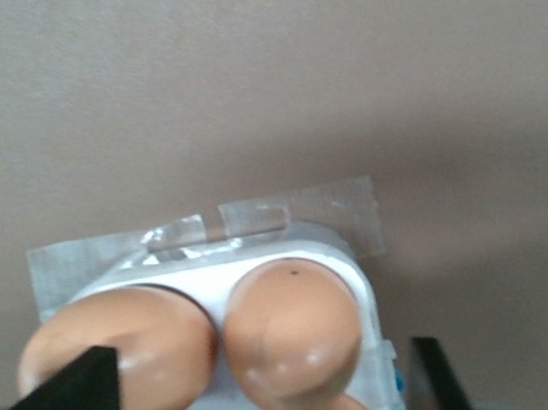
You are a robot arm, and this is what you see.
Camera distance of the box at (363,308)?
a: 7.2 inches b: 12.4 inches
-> a
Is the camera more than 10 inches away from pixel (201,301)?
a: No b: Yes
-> a
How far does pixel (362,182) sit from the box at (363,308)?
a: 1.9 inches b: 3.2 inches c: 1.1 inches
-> a
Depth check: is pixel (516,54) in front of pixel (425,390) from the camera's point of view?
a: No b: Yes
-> a
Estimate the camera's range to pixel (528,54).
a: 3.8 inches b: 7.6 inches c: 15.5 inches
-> b
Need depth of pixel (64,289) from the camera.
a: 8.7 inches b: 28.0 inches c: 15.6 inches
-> a
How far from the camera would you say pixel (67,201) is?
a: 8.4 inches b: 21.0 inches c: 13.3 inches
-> a
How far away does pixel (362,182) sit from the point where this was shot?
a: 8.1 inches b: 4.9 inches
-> a
